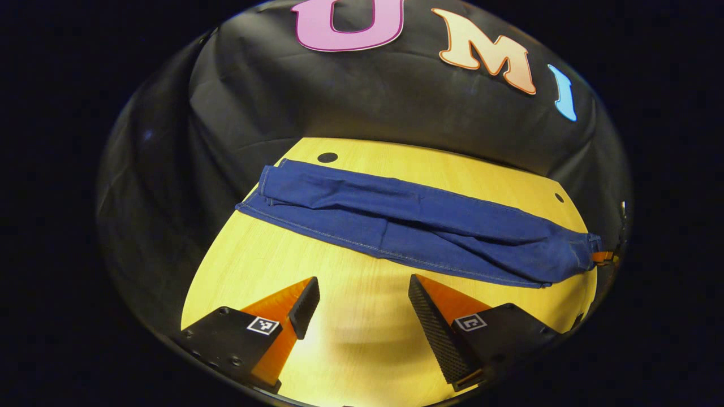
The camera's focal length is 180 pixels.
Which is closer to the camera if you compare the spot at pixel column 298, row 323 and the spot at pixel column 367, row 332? The spot at pixel column 298, row 323 is in front.
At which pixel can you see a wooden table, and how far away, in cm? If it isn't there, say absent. column 350, row 339, 15 centimeters
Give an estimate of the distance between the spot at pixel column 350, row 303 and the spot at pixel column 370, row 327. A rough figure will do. It's about 4 centimeters.
